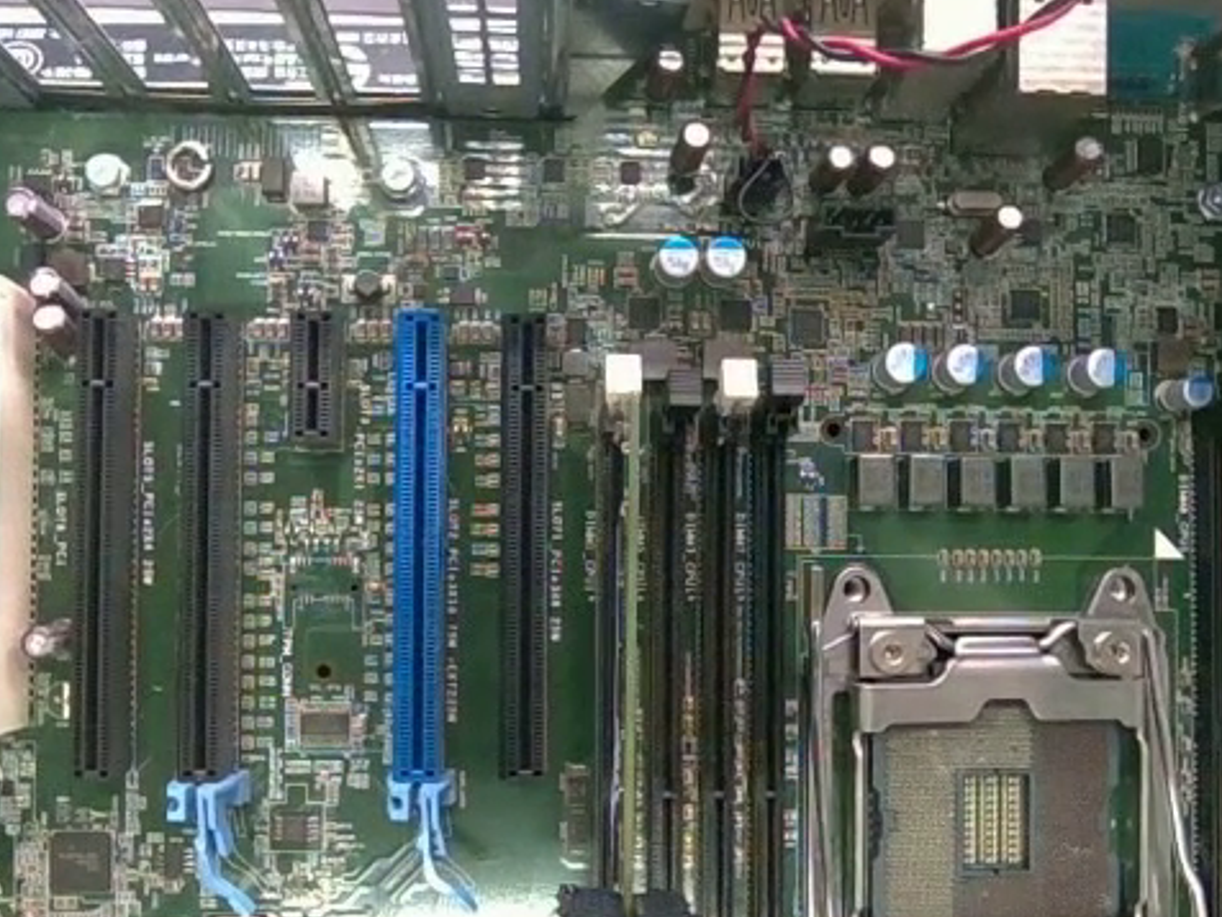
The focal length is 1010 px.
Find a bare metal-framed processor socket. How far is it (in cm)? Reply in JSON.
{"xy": [994, 805], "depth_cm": 20.4}
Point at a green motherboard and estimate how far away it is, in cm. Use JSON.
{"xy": [989, 255], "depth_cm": 20.9}
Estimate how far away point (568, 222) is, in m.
0.21
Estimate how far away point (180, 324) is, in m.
0.20
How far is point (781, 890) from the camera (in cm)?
20.3
